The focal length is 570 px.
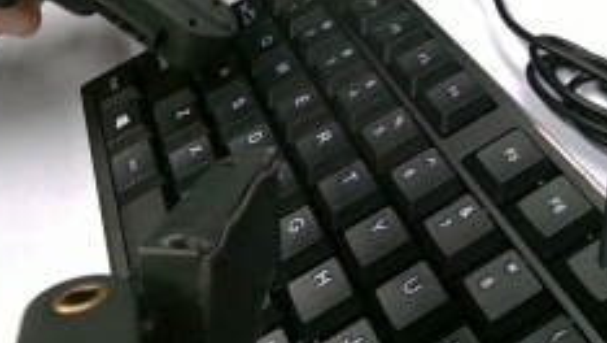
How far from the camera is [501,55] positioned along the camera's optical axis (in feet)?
0.640

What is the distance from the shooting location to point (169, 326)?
2.77 inches

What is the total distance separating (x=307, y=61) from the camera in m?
0.199

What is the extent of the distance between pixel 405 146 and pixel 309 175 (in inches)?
1.17

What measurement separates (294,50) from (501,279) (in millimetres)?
118

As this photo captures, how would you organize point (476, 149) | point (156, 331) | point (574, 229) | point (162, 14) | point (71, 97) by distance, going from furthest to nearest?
point (71, 97) > point (162, 14) > point (476, 149) > point (574, 229) > point (156, 331)

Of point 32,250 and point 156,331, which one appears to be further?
point 32,250

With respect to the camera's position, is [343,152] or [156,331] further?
[343,152]

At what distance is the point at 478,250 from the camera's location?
13.5 centimetres

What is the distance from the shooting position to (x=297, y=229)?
0.514 ft

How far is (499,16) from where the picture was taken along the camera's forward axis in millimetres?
207

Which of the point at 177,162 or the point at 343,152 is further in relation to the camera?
the point at 177,162

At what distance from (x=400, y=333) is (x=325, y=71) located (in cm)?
9.4

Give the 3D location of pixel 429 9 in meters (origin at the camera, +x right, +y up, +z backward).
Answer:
(0.052, 0.066, -0.224)

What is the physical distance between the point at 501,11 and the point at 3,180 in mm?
204

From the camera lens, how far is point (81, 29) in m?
0.294

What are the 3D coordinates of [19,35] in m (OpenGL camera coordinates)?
(-0.100, 0.049, -0.215)

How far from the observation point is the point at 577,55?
16.8 centimetres

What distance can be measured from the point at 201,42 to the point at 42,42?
0.472 ft

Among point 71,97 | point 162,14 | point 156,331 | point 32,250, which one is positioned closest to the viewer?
point 156,331

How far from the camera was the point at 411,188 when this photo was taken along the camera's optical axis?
5.91 inches

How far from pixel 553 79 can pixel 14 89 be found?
24.0 centimetres

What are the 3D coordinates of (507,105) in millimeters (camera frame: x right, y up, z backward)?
(60, 19, -158)
